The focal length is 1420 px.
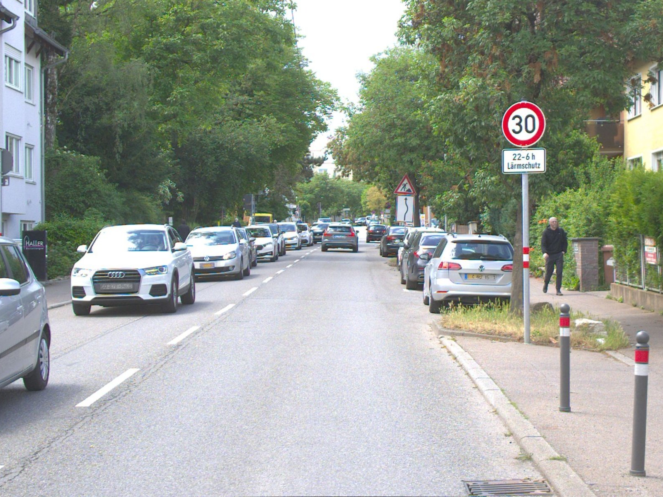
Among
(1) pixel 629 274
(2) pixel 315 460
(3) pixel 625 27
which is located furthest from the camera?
(1) pixel 629 274

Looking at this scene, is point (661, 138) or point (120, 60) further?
point (120, 60)

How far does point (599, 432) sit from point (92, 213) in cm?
4188

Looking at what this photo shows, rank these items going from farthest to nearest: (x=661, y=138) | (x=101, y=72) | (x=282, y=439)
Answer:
(x=101, y=72) > (x=661, y=138) > (x=282, y=439)

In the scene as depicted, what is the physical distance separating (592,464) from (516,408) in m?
2.76

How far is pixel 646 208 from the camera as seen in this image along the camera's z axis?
84.0 feet

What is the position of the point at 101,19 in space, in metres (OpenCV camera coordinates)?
(-8.70, -8.61, 53.68)

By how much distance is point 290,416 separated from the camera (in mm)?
11628

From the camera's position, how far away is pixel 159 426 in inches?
440

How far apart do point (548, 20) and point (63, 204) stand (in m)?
33.5

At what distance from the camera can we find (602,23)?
19.5 m

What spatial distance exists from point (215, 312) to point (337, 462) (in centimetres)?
1537

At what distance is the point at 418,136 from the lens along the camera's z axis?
49618 millimetres

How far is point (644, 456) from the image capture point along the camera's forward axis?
8470mm

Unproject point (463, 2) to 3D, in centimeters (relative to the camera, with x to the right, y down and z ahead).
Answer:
(192, -357, 2069)

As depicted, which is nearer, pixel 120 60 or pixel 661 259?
pixel 661 259

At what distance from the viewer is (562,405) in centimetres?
1219

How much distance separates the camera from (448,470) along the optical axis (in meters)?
9.07

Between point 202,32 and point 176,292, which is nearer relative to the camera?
point 176,292

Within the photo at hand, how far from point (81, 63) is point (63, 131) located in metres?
2.63

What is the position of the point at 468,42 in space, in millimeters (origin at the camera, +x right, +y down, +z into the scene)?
(2022, -3034, 20948)

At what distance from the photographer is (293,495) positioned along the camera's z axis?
826 centimetres

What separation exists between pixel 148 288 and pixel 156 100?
3069 cm
